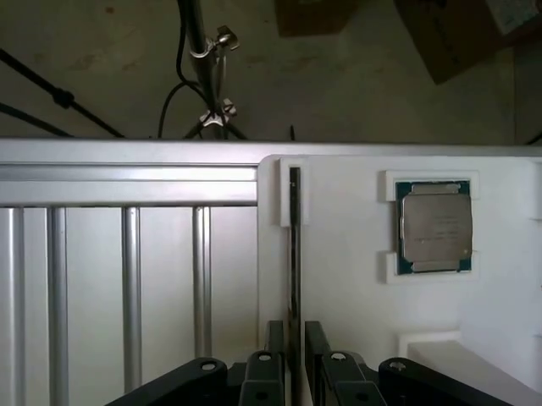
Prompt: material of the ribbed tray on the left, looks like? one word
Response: Metal

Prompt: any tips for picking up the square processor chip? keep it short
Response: grip by the edges only

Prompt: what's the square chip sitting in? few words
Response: a white holder

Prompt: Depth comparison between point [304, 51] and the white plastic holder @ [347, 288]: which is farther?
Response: That's point [304, 51].

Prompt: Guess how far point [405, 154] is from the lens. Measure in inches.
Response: It's roughly 8.0 inches from the lens.

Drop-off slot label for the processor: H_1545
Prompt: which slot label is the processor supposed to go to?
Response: The processor goes to slot H_1545.

